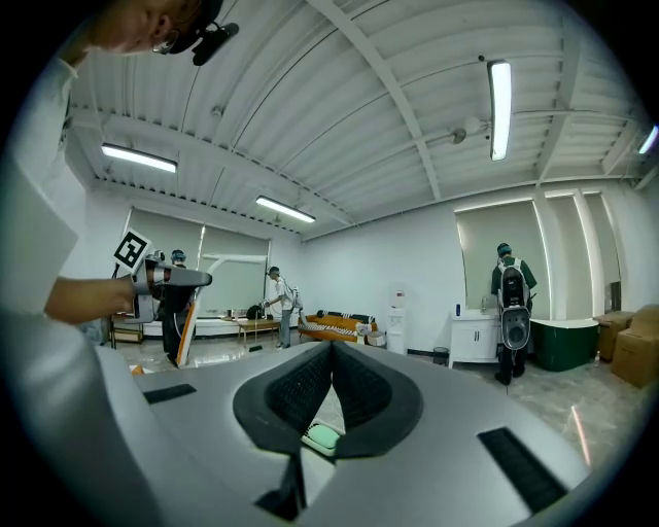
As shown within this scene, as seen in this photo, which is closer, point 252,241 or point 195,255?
point 195,255

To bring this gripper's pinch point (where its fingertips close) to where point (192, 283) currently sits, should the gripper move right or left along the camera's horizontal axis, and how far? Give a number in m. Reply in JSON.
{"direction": "left", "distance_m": 0.256}

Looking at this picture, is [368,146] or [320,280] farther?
[320,280]

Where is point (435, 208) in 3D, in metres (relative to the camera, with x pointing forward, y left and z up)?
(2.536, -1.915, 1.046)

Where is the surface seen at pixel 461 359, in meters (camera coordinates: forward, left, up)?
(1.550, -1.748, -1.308)

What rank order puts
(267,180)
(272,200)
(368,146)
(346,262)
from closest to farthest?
(368,146)
(267,180)
(272,200)
(346,262)

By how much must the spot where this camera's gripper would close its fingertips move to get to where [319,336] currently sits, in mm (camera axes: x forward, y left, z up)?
(2969, 279, -1462)

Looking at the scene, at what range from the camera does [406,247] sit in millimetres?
2833

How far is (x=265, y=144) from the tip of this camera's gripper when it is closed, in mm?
2298

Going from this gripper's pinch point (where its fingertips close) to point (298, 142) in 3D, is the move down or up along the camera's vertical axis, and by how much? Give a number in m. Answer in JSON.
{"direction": "up", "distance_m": 1.540}

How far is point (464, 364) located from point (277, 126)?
3958 mm

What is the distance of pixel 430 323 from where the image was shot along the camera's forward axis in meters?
2.312

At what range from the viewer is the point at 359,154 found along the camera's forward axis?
1.803 m

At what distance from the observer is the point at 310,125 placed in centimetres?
136.3

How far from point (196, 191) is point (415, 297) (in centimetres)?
464.5

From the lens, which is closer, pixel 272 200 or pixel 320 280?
pixel 272 200

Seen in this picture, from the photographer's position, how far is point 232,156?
161.0 cm

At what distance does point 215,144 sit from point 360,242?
3192mm

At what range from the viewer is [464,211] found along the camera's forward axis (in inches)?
86.74

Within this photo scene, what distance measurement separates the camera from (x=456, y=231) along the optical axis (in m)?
2.259

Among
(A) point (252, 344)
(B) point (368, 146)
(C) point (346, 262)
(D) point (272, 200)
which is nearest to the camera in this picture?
(B) point (368, 146)

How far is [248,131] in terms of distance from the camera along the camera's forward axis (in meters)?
1.342

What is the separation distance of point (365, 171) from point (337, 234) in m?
2.075

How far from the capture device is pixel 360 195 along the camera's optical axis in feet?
8.953

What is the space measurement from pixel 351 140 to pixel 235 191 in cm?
228.4

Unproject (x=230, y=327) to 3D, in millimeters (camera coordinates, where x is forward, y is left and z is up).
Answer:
(2952, 2303, -1430)

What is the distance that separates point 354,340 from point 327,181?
2726 millimetres
